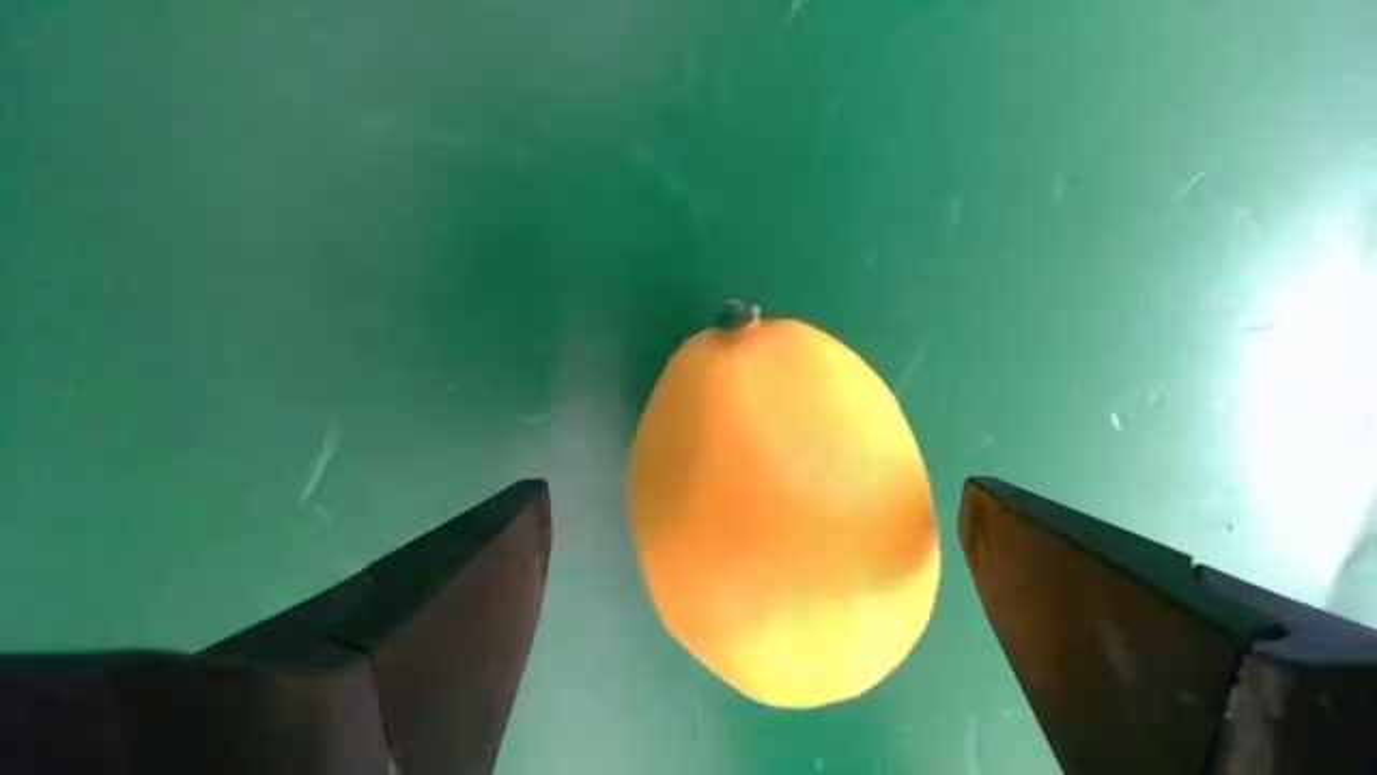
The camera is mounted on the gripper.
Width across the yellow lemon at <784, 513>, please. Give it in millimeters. 49 mm
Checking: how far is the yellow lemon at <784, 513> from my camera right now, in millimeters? 105 mm
